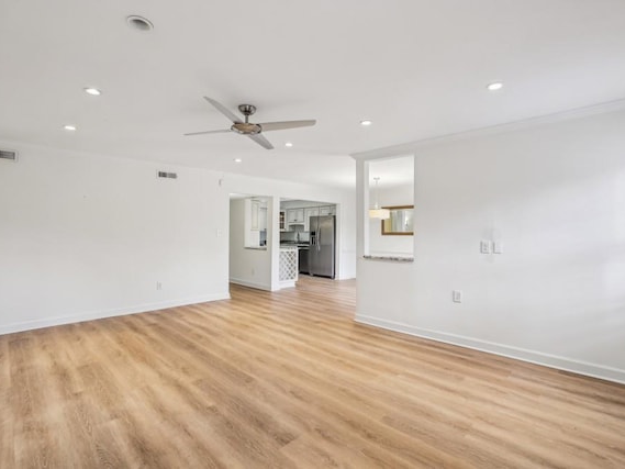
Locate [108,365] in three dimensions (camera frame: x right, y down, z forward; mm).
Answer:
(-1967, 1260, 3095)

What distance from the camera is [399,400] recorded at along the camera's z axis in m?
2.41

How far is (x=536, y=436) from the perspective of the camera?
6.43 feet

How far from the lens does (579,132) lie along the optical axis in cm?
291

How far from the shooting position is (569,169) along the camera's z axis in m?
2.95

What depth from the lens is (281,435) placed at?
6.59ft

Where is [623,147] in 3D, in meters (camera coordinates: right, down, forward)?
(2.74, -0.77, 2.71)

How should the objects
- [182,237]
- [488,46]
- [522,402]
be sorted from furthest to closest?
[182,237] → [522,402] → [488,46]

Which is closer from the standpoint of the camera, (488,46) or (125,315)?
(488,46)

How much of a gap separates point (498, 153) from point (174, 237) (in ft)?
16.3

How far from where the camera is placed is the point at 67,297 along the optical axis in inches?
178

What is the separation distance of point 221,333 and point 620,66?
453cm

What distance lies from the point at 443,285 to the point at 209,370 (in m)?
2.74

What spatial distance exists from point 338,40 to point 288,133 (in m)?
1.87

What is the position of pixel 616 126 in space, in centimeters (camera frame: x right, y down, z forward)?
(271, -96, 274)

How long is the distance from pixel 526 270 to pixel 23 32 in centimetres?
439

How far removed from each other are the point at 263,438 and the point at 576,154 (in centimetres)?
359

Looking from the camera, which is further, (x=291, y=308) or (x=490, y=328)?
(x=291, y=308)

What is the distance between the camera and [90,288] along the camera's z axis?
4.70 metres

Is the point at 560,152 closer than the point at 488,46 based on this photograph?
No

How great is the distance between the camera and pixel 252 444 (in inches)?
76.1

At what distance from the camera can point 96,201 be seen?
15.5ft

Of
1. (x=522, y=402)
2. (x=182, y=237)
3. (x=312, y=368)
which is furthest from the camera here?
(x=182, y=237)
